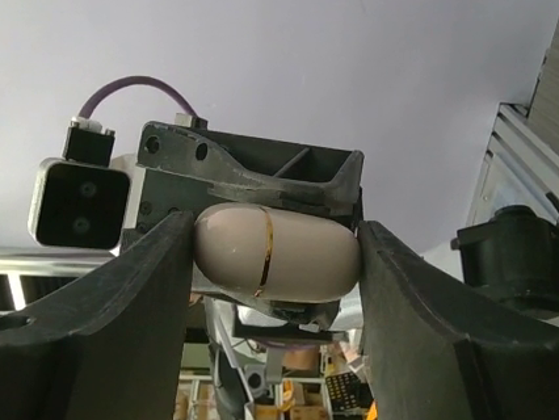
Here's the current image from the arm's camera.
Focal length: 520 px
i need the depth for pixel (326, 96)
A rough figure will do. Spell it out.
six hundred ninety-three millimetres
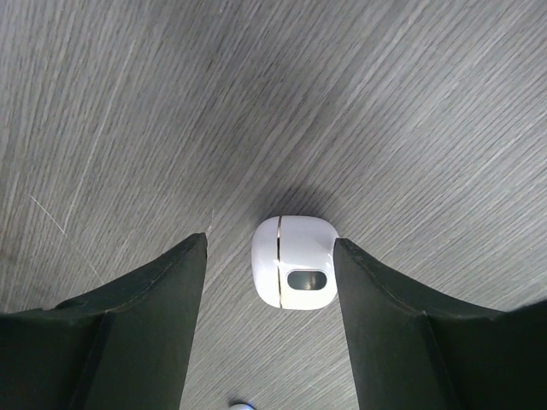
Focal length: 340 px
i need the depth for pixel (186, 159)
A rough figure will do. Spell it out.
one hundred sixty-three millimetres
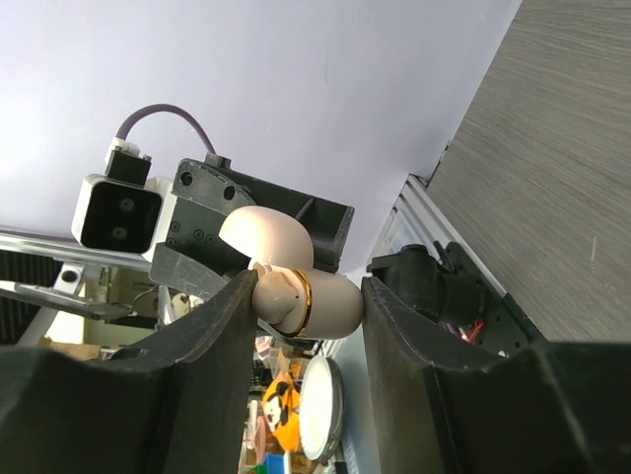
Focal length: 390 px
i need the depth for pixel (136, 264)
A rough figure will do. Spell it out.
seven hundred twenty-five millimetres
